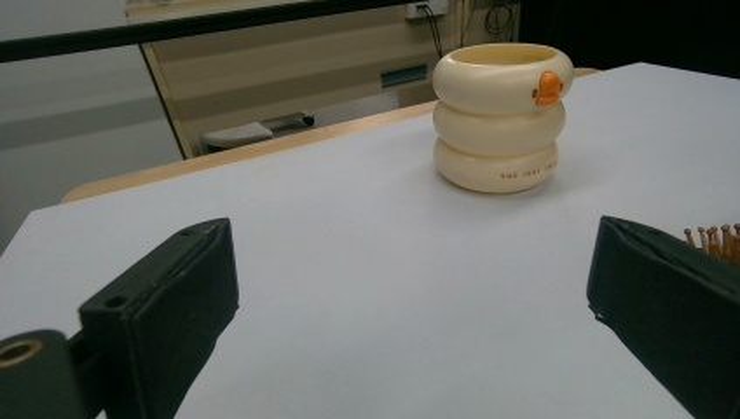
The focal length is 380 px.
What's the camera's distance to the point at (630, 252) (centimeters)? A rough figure will do. Return JSON.
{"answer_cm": 8}
Measure how much further back the point at (384, 196) is relative to the point at (529, 395). In centimeters, please. A rough figure will do. Return JSON.
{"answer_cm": 15}
quick q: the cup near (503, 116) under 61 centimeters from the cam? Return JSON.
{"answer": true}
Is it the point at (583, 229) or the point at (91, 75) that's farther from the camera? Return JSON.
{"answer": "point at (91, 75)"}
What's the depth of the point at (601, 116) in this frame (centimeters)? A rough figure will do. Return JSON.
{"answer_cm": 43}
Is the point at (260, 198) more distant from the camera than 20 centimeters? Return JSON.
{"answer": true}
